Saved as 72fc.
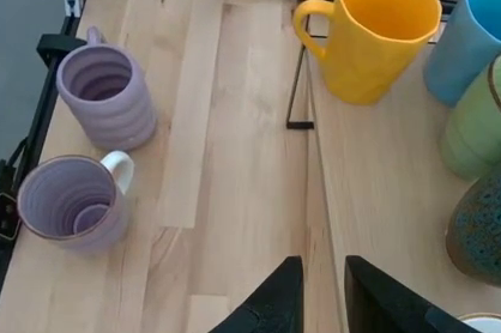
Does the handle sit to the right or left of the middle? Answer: left
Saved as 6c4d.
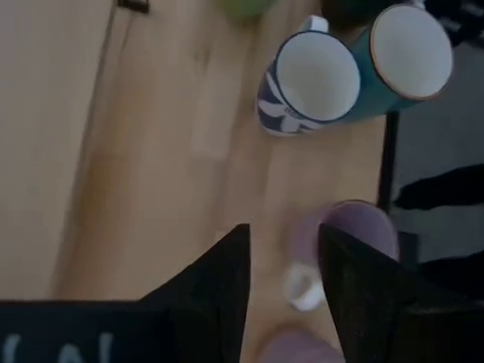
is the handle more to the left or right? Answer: right
